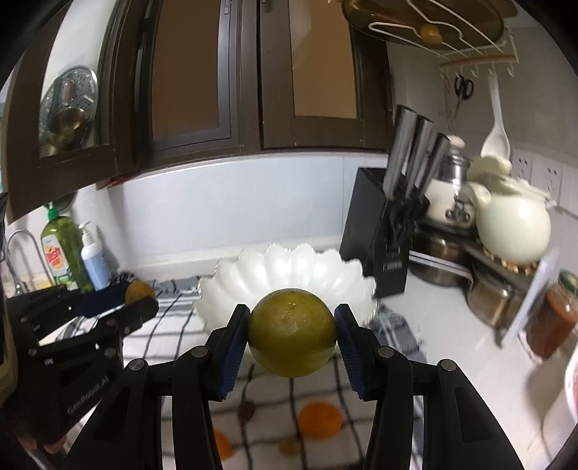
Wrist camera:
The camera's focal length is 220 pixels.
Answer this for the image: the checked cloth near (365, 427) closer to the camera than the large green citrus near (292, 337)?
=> no
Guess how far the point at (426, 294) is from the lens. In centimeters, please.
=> 38.5cm
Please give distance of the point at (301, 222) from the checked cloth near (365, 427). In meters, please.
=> 0.415m
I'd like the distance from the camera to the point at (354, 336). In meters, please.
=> 0.082m
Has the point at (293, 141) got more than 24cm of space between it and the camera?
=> yes
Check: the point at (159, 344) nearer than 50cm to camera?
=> yes
